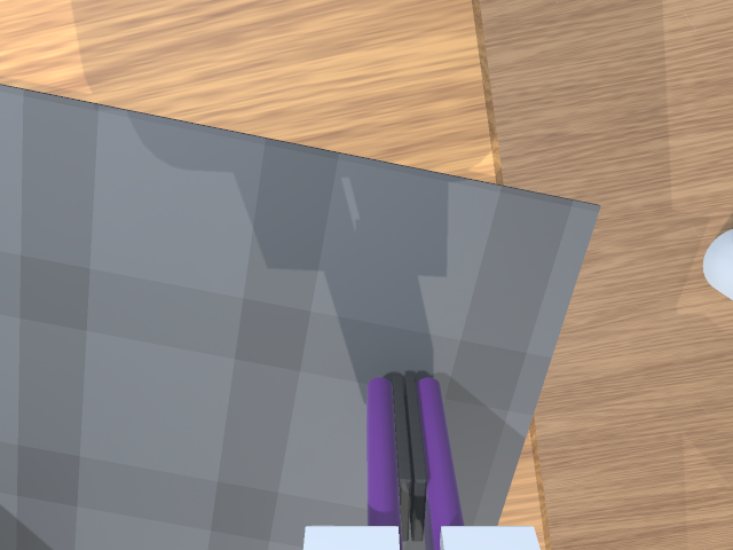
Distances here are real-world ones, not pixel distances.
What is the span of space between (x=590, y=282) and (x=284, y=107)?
745 millimetres

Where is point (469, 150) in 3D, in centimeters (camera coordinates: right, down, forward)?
(2.4, -2.9, 14.3)

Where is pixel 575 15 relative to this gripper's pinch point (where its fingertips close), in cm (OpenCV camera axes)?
(23.3, -33.3, 55.6)

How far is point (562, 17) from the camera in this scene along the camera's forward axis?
2.343 ft

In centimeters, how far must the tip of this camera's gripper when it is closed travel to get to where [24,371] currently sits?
10.0

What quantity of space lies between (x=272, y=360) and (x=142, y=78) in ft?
0.244

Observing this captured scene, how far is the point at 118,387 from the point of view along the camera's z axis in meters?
0.164

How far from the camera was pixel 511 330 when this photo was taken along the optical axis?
0.155 metres

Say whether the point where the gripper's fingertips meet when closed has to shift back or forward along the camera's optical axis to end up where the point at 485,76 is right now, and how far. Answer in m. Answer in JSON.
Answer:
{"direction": "back", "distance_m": 0.019}

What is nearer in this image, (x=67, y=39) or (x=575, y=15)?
(x=67, y=39)

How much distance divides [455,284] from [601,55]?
680 millimetres

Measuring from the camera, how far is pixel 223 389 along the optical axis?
0.534ft

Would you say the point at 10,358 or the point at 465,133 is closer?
the point at 465,133

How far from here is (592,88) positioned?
738 mm

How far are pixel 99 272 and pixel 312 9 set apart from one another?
8.1 cm

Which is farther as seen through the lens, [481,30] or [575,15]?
[575,15]

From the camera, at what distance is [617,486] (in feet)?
2.997

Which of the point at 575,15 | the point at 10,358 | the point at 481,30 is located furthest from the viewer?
the point at 575,15

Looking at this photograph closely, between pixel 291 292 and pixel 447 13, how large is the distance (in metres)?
0.074

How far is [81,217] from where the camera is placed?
0.149 metres

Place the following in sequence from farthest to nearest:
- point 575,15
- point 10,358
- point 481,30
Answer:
point 575,15
point 10,358
point 481,30

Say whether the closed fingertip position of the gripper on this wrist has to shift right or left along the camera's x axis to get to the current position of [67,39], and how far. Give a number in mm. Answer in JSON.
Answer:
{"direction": "left", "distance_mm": 76}

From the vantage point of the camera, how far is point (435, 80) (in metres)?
0.138

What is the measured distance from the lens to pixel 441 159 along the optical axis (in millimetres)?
144

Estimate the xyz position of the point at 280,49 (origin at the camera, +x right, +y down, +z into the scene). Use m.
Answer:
(-0.019, -0.050, 0.137)

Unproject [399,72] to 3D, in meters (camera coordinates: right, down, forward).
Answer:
(0.007, -0.045, 0.138)

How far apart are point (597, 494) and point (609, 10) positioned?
0.668 m
